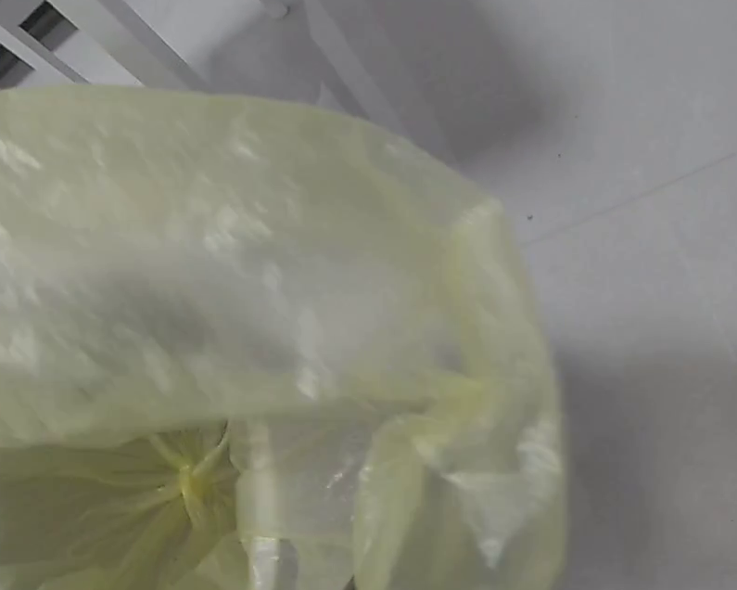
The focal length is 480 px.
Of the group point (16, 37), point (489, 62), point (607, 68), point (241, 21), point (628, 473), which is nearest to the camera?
point (628, 473)

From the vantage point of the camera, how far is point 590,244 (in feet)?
1.180

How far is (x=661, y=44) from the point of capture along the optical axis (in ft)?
1.241

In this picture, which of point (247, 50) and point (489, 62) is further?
point (247, 50)

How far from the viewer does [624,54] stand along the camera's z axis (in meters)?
0.394

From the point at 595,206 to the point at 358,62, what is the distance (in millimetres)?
337

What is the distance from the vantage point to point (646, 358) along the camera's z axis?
31.6 centimetres

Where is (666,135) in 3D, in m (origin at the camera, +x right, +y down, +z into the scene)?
(0.255, -0.137, 0.354)

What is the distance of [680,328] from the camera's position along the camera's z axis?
1.017 ft

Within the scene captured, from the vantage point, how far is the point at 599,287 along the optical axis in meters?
0.347

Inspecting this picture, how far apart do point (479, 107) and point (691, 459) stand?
364 millimetres

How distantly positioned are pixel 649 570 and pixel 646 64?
433 mm

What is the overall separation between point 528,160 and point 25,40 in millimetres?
711

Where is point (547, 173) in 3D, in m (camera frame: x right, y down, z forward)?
(0.155, -0.106, 0.393)

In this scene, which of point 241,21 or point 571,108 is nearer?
point 571,108

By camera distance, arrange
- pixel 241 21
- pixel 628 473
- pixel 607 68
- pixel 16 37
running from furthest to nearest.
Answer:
pixel 241 21, pixel 16 37, pixel 607 68, pixel 628 473

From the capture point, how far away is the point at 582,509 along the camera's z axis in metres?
0.306

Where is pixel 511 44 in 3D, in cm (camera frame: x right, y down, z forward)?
(14.6, -26.4, 45.4)

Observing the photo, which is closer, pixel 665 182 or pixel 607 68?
pixel 665 182

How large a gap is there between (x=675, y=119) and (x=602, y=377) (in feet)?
0.781

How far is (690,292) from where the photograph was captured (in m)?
0.314

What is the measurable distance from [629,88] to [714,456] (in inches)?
12.82

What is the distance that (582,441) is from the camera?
320 mm
